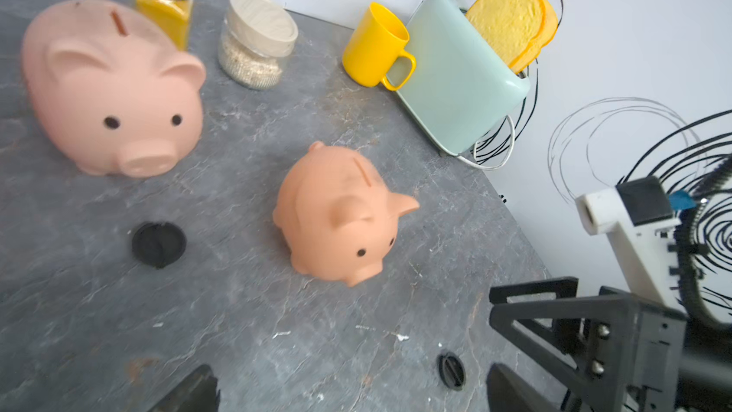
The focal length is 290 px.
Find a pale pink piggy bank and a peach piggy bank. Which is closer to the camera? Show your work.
Pale pink piggy bank: pixel (115, 85), depth ≈ 17.7 cm
Peach piggy bank: pixel (337, 213), depth ≈ 22.5 cm
Depths: 17.7 < 22.5
Closer to the camera: pale pink piggy bank
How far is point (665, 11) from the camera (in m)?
0.448
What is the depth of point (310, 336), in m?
0.262
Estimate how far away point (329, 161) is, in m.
0.248
